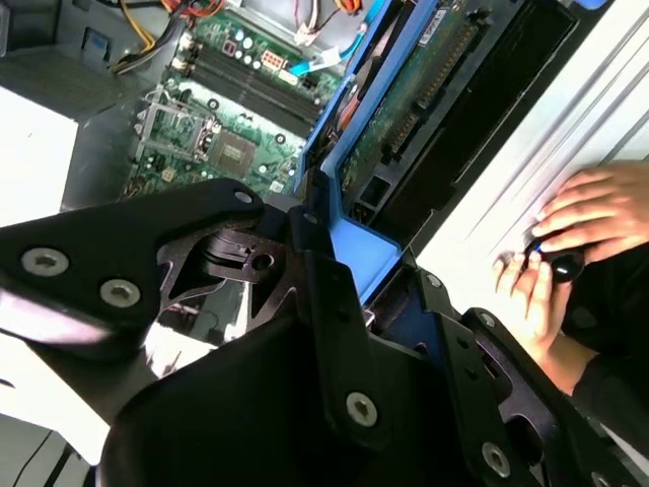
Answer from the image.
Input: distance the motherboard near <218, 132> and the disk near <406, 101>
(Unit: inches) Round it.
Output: about 13 inches
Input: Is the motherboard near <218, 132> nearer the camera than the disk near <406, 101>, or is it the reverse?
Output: the disk
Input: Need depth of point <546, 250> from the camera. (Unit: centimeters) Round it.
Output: about 46 centimeters
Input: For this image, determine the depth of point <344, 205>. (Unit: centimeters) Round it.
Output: about 14 centimeters
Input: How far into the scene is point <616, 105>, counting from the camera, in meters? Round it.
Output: about 0.42 meters
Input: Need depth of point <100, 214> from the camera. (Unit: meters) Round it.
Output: about 0.08 meters
